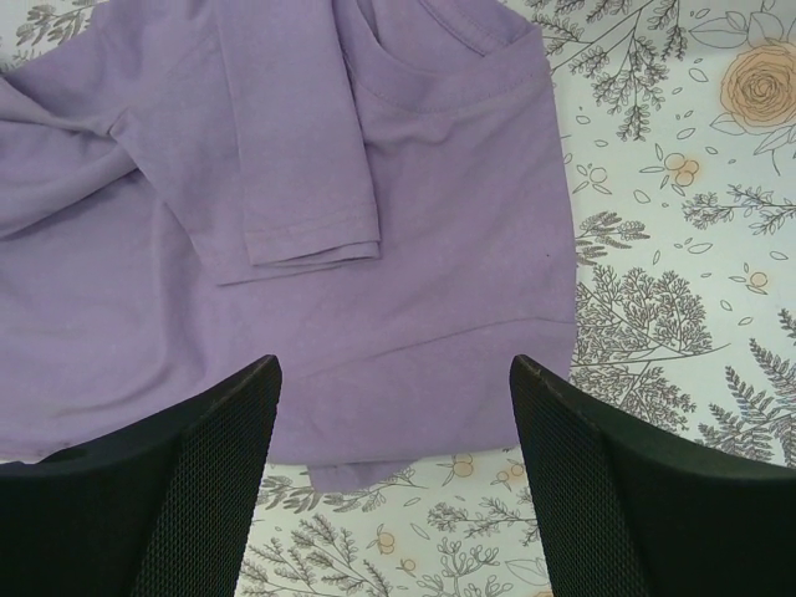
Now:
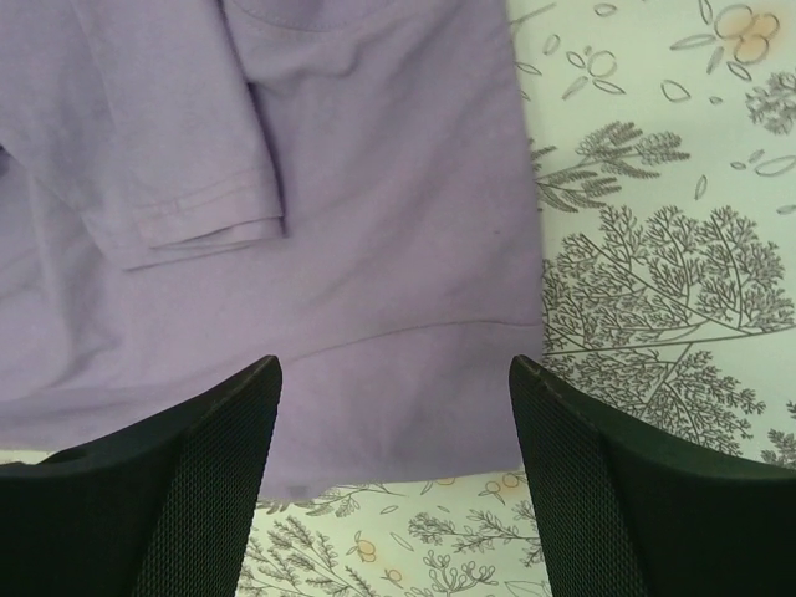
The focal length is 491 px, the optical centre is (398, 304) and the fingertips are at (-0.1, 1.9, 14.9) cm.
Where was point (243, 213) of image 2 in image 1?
[352, 236]
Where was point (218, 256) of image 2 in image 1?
[312, 274]
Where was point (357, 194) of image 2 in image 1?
[437, 231]
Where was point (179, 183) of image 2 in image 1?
[292, 213]
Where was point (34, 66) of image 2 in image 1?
[185, 117]
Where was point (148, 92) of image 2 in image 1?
[275, 143]
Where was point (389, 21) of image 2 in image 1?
[480, 111]
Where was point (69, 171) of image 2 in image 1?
[193, 199]
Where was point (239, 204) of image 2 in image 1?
[349, 230]
